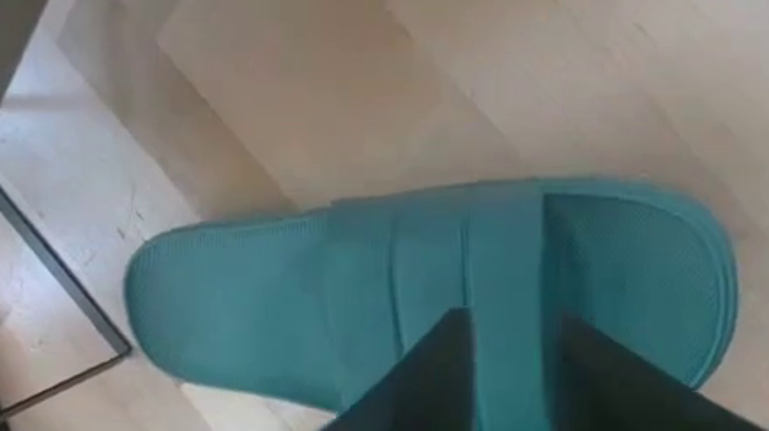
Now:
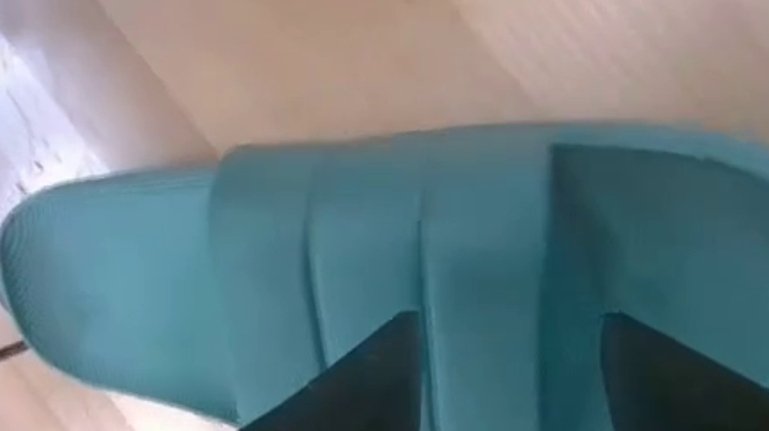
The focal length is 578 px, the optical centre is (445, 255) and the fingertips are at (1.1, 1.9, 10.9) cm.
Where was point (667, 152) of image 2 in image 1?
[615, 198]
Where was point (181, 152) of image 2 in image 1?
[259, 199]
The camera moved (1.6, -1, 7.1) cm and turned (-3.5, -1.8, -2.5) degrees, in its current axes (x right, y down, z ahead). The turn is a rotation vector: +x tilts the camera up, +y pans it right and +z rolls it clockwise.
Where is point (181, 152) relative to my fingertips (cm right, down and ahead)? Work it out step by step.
In image 1: (259, 199)
Lens distortion: small
Corrected for the turn = (259, 199) rotated by (3.5, 1.8, 2.5) degrees = (281, 156)
Disparity in x = 281 − 181 = 100 px
Pixels from centre = 281 − 445 = -164 px
Depth = (focal length × move right − pixels from centre × move ahead) / disparity = (578 × 1.6 − (-164) × 7.1) / 100 = (924.8 − (-1164.4)) / 100 = 2089.2 / 100 = 20.9 cm
Right of the camera = (x − centre x) × depth / focal length = (181 − 445) × 20.9 / 578 = -9.5 cm
Down from the camera = (y − centre y) × depth / focal length = (152 − 255) × 20.9 / 578 = -3.7 cm
Offset = (right, down, depth) − fingertips = (-9.5, -3.7, 20.9) − (1.1, 1.9, 10.9) = (-10.6, -5.6, 10.0) cm
Between the fingers? no
